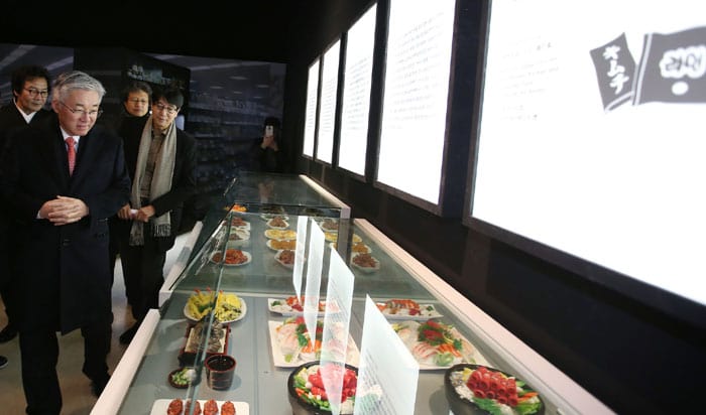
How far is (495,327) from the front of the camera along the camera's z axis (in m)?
1.13

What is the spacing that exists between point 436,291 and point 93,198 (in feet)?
5.84

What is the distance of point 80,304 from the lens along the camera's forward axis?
2359 mm

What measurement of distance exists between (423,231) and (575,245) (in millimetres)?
1004

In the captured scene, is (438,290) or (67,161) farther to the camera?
(67,161)

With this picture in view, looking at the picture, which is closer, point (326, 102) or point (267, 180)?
point (267, 180)

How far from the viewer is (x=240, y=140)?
8234 millimetres

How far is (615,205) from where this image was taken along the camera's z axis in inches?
35.2

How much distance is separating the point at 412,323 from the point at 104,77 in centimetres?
664

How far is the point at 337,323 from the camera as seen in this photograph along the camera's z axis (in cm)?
113

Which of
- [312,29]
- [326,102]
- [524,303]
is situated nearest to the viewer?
[524,303]

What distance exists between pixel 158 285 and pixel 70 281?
1192 millimetres

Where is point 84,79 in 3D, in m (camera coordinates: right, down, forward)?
(-1.20, -0.57, 2.22)

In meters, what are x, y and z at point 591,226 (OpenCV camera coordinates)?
(0.46, 0.04, 0.96)

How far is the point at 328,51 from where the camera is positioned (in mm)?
4117

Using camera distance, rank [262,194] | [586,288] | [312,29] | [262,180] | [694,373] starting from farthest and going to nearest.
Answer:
[312,29] → [262,180] → [262,194] → [586,288] → [694,373]

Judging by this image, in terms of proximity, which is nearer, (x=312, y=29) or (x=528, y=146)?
(x=528, y=146)

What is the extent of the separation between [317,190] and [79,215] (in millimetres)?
1501

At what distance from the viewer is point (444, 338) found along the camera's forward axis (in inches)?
41.3

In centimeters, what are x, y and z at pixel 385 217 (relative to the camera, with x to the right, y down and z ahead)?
(16, 5, 250)

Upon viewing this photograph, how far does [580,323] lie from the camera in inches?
41.1

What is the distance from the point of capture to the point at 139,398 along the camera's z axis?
4.02ft

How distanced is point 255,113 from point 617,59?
25.3 ft
